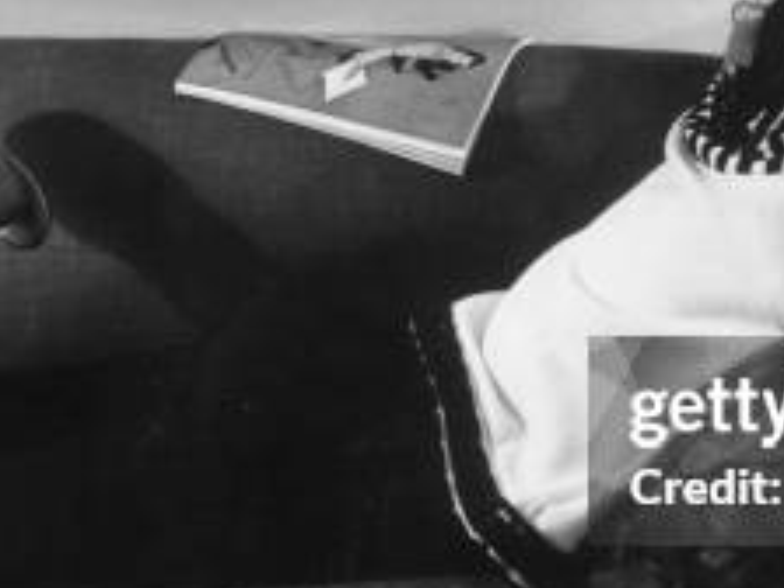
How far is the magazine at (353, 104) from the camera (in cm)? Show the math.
Opposite edges: (173, 90), (498, 95)
Physical size ≈ 29.7 cm
Size in pixels = √((498 - 173)² + (95 - 90)²) = 325 px
Focal length ≈ 1540 px
Depth = focal length · physical size / size in pixels = 1540 · 29.7 / 325 = 140.7 cm
